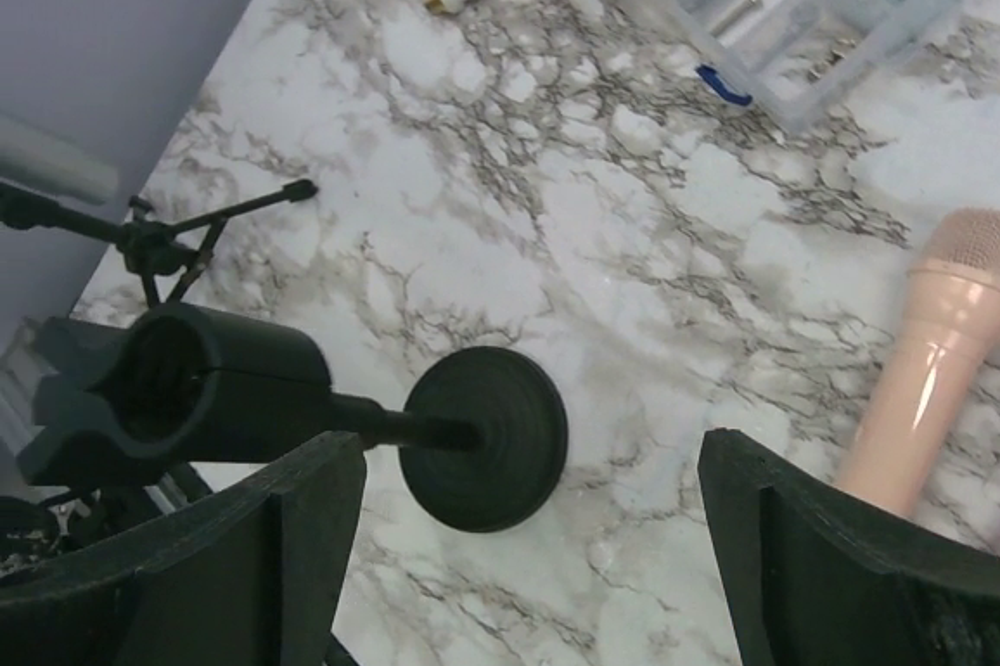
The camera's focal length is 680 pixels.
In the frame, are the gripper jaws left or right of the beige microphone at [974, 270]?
left

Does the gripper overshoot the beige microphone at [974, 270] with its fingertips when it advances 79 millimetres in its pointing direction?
No.

